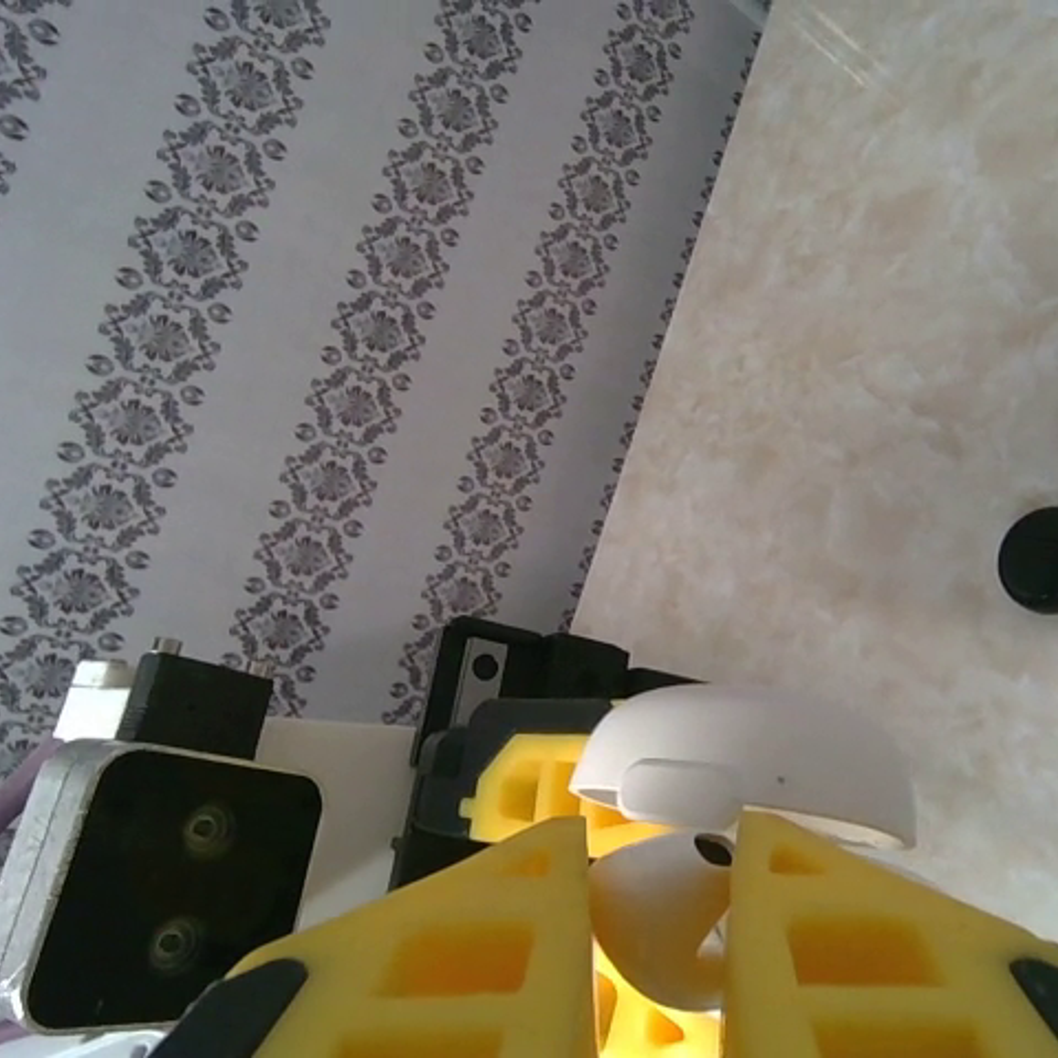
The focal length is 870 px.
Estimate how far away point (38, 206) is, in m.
0.532
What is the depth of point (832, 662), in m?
0.494
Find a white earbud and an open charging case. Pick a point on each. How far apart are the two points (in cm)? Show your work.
White earbud: pixel (662, 920), depth ≈ 9.6 cm
Open charging case: pixel (743, 768), depth ≈ 9.8 cm
Offset across the image ≈ 1.9 cm
Depth offset = 9.8 − 9.6 = 0.2 cm
Straight-line distance = √(offset across the image² + depth offset²) = √(1.9² + 0.2²) = 1.9 cm
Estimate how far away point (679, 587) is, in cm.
62.1
